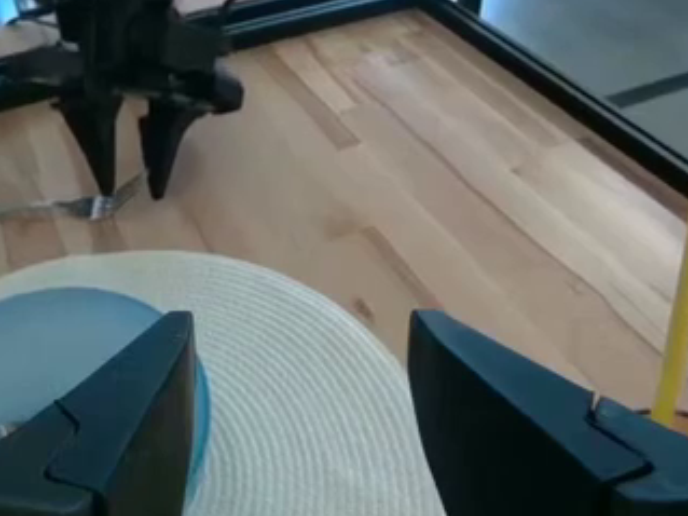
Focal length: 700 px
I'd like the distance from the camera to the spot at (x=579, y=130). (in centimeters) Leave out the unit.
62.8
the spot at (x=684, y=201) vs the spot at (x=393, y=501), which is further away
spot at (x=684, y=201)
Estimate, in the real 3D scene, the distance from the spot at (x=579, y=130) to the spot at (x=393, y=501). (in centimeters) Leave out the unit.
38.7
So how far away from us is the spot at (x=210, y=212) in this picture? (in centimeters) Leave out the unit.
53.4
